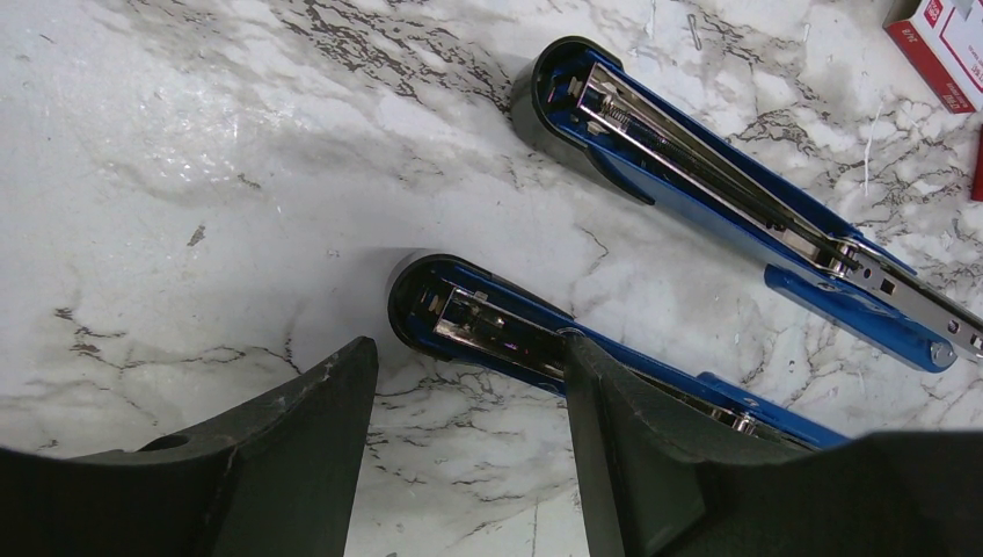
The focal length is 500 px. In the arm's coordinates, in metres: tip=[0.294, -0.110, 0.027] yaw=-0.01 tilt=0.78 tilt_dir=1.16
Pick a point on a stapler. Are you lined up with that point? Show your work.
Stapler: at (588, 116)
Going straight down, the gripper lands at: (471, 347)
Offset right in the image ≈ 0.028 m
Offset up in the image ≈ 0.065 m
Image right, in the arm's axes = (cos(yaw), sin(yaw)) = (cos(-0.01), sin(-0.01)) = (1.000, -0.010)
Image up, in the arm's axes = (-sin(yaw), cos(yaw)) = (0.010, 1.000)
Move = offset right * image right + offset up * image up = 0.028 * (1.000, -0.010) + 0.065 * (0.010, 1.000) = (0.029, 0.065) m
Goal = tip + move = (0.294, -0.110) + (0.029, 0.065) = (0.323, -0.045) m
Length of the move = sqrt(0.029^2 + 0.065^2) = 0.071 m
Lined up (within 0.02 m)? 0.071 >= 0.02, so no
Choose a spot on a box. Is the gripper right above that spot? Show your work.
Box: at (933, 28)
Going straight down, the gripper lands at: (471, 347)
Offset right in the image ≈ 0.202 m
Offset up in the image ≈ 0.114 m
Image right, in the arm's axes = (cos(yaw), sin(yaw)) = (cos(-0.01), sin(-0.01)) = (1.000, -0.010)
Image up, in the arm's axes = (-sin(yaw), cos(yaw)) = (0.010, 1.000)
Move = offset right * image right + offset up * image up = 0.202 * (1.000, -0.010) + 0.114 * (0.010, 1.000) = (0.203, 0.112) m
Goal = tip + move = (0.294, -0.110) + (0.203, 0.112) = (0.497, 0.002) m
Length of the move = sqrt(0.203^2 + 0.112^2) = 0.232 m
Lined up (within 0.02 m)? 0.232 >= 0.02, so no
